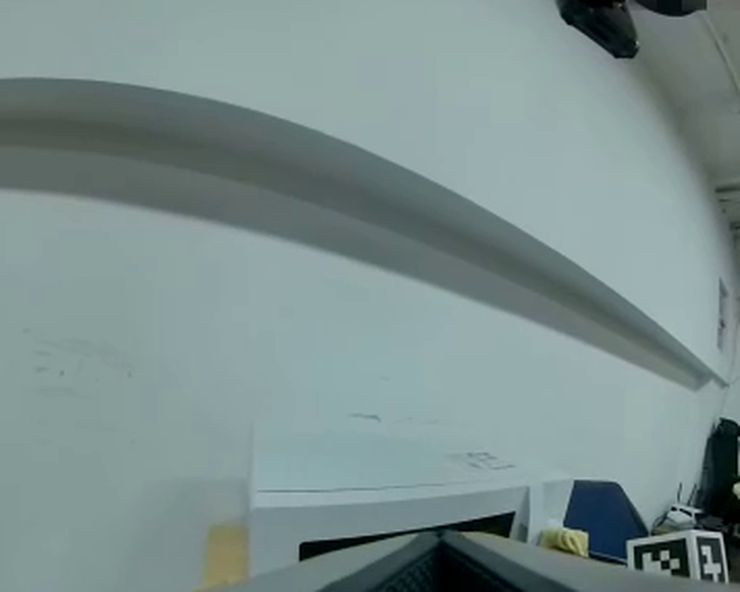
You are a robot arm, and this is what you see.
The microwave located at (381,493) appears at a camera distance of twenty-six centimetres.
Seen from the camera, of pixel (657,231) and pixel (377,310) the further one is pixel (657,231).
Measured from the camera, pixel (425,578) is seven centimetres away.
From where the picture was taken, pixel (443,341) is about seventy-eight centimetres away.
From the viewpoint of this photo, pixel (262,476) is twenty-seven centimetres away.
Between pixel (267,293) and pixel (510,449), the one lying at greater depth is pixel (510,449).
